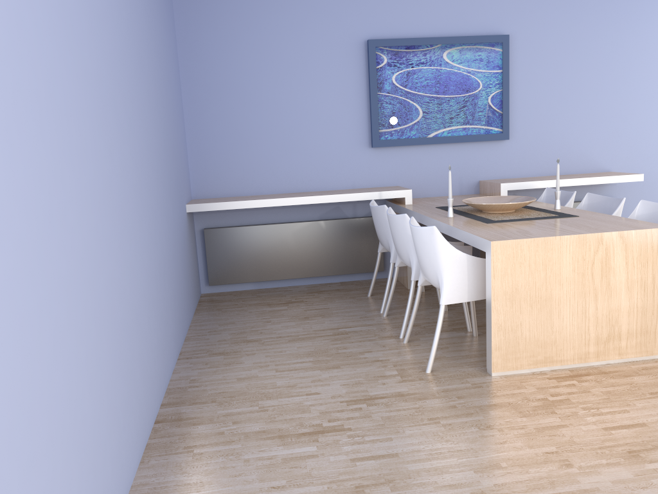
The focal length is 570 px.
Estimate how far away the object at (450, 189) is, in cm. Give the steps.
Opposite edges: (450, 166), (450, 217)
True span ≈ 34.2 cm
Span in the image = 217 - 166 = 51 px
Distance from the camera = focal length × true span / span in the image = 570 × 34.2 / 51 = 382.2 cm
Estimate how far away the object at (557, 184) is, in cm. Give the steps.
Opposite edges: (557, 158), (557, 209)
True span ≈ 34.4 cm
Span in the image = 209 - 158 = 51 px
Distance from the camera = focal length × true span / span in the image = 570 × 34.4 / 51 = 384.5 cm
